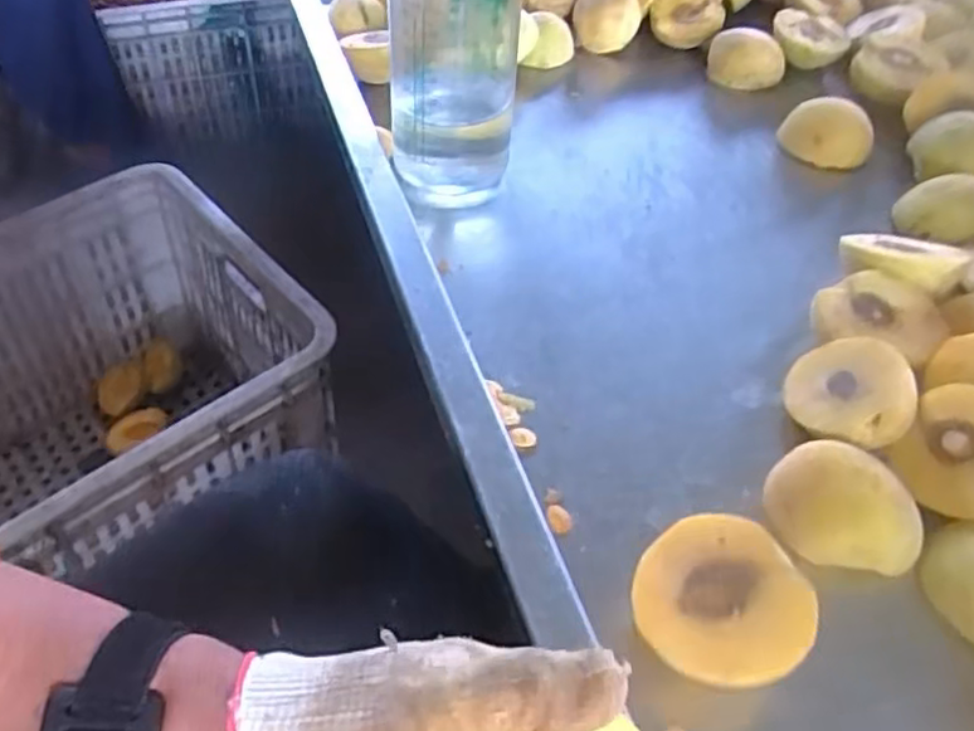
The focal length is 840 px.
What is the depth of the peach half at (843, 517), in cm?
40.9
